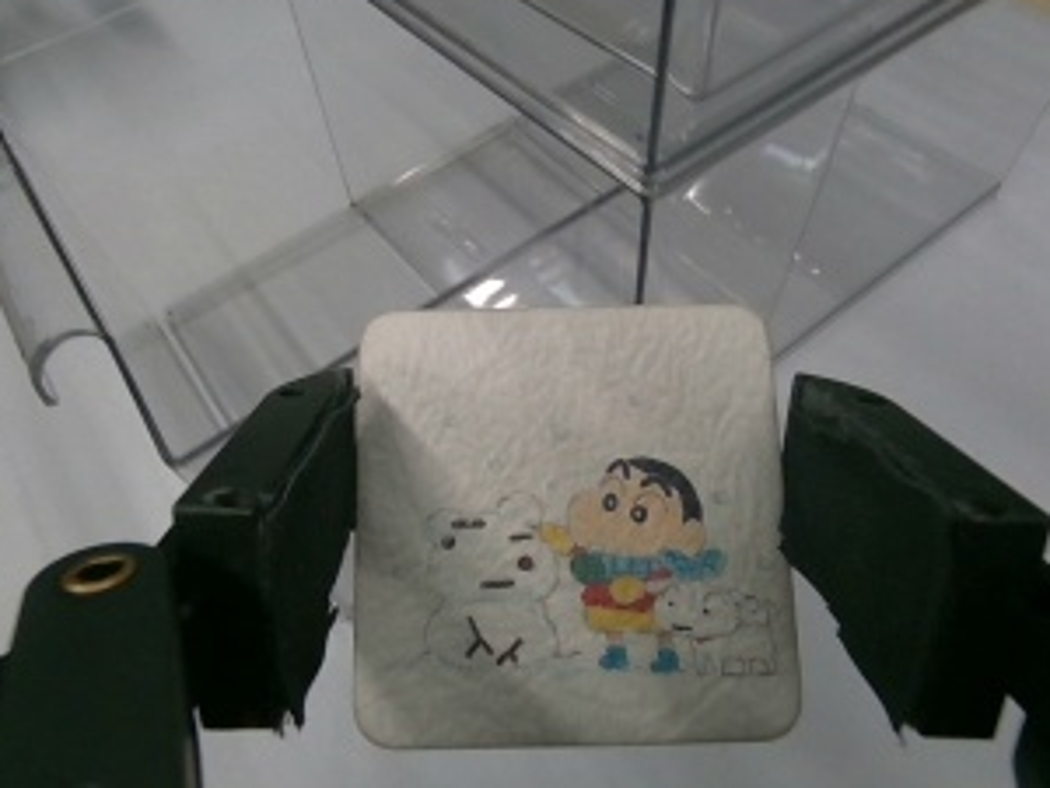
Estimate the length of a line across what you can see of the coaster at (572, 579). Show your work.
True size: about 5.4 cm
Opposite edges: (577, 309), (577, 744)
Size in the image = 744 - 309 = 435 px
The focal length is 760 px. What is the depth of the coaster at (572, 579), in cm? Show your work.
Depth = focal length * true size / size in the image = 760 * 5.4 / 435 = 9.4 cm
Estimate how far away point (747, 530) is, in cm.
9.3
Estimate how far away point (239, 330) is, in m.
0.270
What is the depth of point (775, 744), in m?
0.181
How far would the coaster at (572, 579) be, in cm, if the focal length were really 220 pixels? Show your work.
Depth = focal length * true size / size in the image = 220 * 5.4 / 435 = 2.7 cm
